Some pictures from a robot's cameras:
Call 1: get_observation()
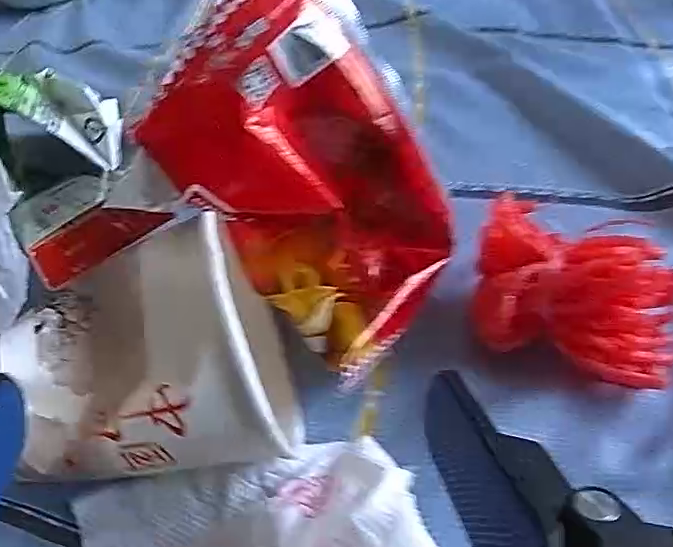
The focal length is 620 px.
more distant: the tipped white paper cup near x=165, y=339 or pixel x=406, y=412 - Pixel x=406, y=412.
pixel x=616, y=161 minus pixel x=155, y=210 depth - 90 mm.
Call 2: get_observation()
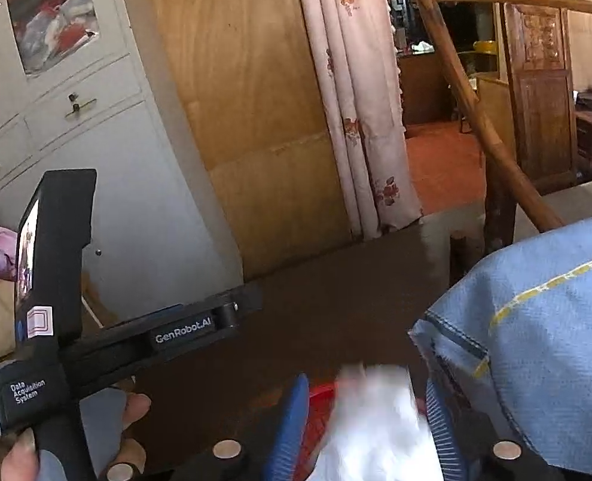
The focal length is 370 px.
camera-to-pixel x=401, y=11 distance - 2975 mm.
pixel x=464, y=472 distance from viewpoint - 61 mm.
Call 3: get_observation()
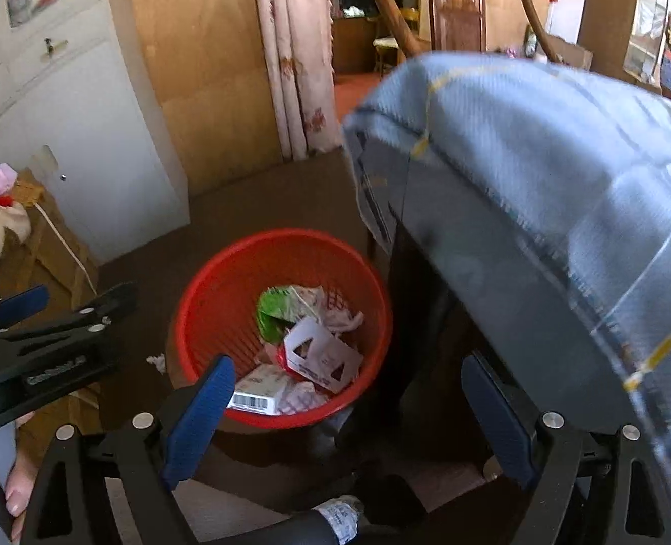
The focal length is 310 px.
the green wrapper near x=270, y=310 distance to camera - 308 mm.
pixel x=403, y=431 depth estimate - 665 mm.
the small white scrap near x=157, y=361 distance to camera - 804 mm.
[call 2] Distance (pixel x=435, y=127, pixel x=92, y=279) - 2669 mm.
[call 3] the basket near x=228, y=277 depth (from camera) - 337 mm.
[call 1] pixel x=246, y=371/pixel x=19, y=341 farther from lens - Pixel x=19, y=341.
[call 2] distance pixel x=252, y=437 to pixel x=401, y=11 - 3805 mm.
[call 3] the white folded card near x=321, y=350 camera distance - 297 mm.
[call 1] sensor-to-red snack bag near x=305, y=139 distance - 163 mm.
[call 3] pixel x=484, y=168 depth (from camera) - 120 mm.
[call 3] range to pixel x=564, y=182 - 94 mm.
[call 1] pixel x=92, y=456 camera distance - 135 mm.
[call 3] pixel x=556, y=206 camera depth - 97 mm.
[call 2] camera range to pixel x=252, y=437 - 83 mm.
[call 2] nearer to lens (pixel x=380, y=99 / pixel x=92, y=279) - Pixel x=92, y=279.
